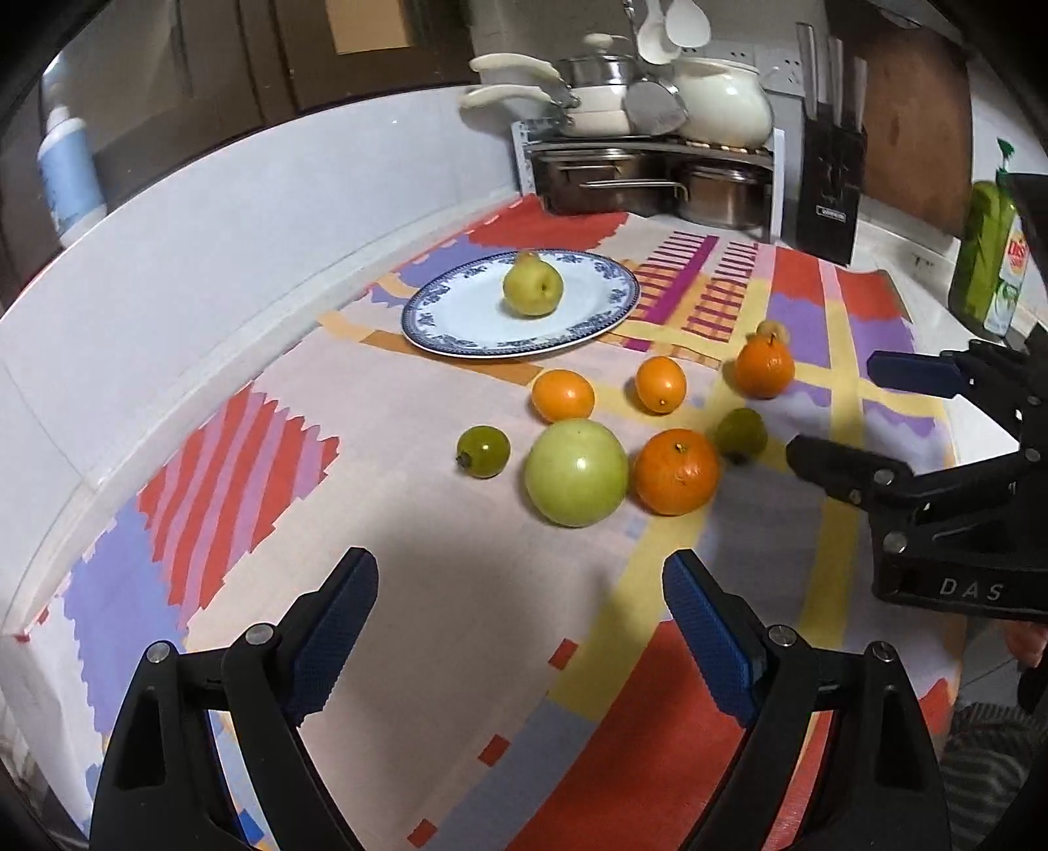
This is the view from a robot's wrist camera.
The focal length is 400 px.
Q: Could you tell me how far apart the large green fruit located at (576, 470) and the blue-patterned plate located at (460, 314) really are? [mm] Tell me briefly.
A: Somewhere around 242 millimetres.
Q: To grasp the large green fruit located at (576, 470), what opening width is needed? [mm] Tell me briefly.
A: It's about 47 millimetres across.
Q: With the gripper opened to 13 millimetres, will the small round fruit located at (482, 453) fit between the fingers? (Y/N)
A: N
Q: Which one is closer up, the large green fruit located at (576, 470) or the small round fruit located at (482, 453)? Tell me briefly.
A: It's the large green fruit.
